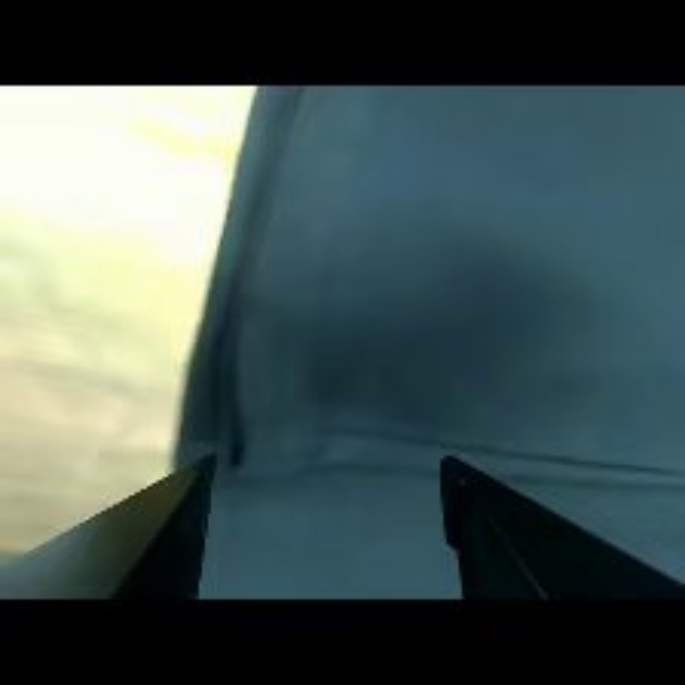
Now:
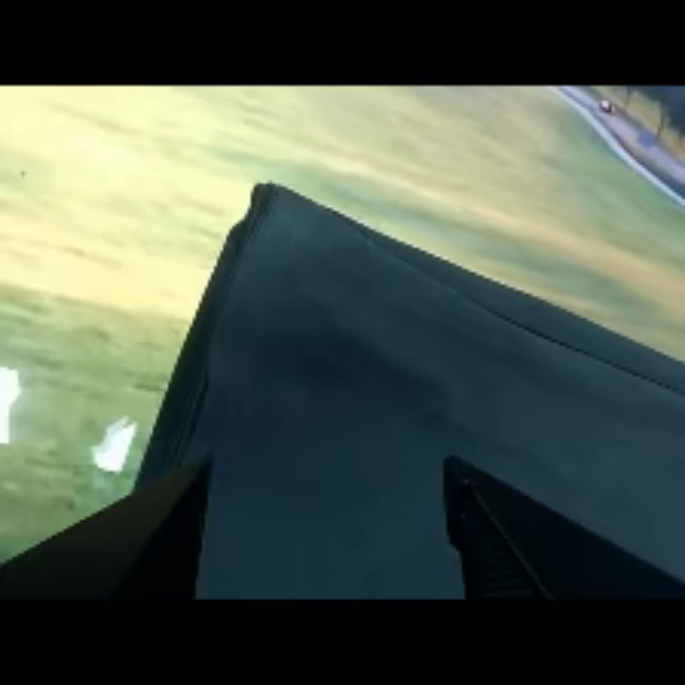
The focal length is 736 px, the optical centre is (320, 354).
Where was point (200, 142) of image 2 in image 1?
out of view
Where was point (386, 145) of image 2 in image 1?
out of view
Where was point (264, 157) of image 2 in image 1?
out of view
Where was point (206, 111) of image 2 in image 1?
out of view
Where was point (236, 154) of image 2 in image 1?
out of view
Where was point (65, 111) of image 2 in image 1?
out of view
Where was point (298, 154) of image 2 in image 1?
out of view
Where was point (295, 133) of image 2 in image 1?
out of view
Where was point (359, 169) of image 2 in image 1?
out of view
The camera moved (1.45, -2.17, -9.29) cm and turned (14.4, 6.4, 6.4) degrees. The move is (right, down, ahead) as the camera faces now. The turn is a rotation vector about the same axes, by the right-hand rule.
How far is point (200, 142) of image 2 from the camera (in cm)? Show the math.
Same point in image 1: out of view, so can't triangulate
Estimated depth ≈ 29.0 cm
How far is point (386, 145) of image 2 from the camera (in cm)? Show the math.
Same point in image 1: out of view, so can't triangulate
Estimated depth ≈ 31.3 cm
